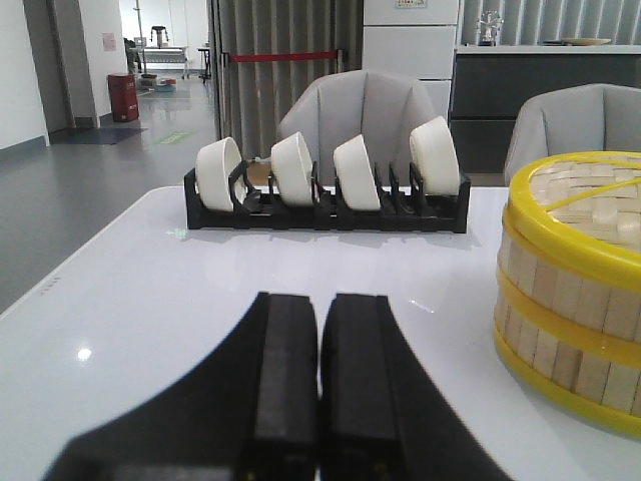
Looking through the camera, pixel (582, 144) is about 104.9 centimeters away.
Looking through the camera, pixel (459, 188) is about 69.2 centimeters away.
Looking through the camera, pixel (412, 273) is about 58.8 centimeters away.
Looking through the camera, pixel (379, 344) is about 10.4 centimeters away.
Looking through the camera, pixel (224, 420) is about 7.7 centimeters away.
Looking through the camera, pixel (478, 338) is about 46.1 centimeters away.
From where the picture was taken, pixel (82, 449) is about 6.8 centimeters away.
